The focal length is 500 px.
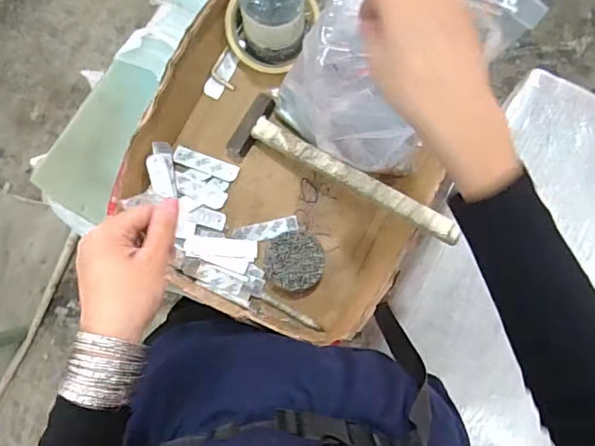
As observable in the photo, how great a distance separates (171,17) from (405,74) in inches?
12.89

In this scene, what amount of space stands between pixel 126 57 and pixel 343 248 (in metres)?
0.291

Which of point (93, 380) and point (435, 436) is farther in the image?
point (435, 436)

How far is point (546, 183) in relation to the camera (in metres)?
0.668

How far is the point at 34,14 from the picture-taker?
1.364 metres

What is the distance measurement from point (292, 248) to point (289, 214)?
0.038 m

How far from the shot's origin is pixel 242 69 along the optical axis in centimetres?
51.2

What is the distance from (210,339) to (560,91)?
22.82 inches

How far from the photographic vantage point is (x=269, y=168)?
51.0 centimetres

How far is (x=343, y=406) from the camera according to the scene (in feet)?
1.163

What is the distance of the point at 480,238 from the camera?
0.315 metres

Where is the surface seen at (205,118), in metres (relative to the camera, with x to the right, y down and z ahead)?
(-0.093, -0.106, 0.517)

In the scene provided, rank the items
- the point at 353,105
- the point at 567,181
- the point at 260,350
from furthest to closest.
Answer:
the point at 567,181 > the point at 353,105 > the point at 260,350

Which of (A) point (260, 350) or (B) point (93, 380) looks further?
(A) point (260, 350)

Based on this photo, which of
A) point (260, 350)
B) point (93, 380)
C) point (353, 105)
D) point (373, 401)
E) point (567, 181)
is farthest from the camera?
point (567, 181)

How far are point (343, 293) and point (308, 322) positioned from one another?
44mm

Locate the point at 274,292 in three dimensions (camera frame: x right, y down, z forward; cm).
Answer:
(-2.3, 6.9, 50.5)

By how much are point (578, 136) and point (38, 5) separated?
53.51 inches

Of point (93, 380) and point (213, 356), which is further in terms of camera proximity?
point (213, 356)

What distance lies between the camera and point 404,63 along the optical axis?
11.37 inches

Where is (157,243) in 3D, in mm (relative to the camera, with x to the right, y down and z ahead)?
(-99, 14, 365)

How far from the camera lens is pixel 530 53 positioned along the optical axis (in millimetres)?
1384

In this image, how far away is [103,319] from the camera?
1.127 feet
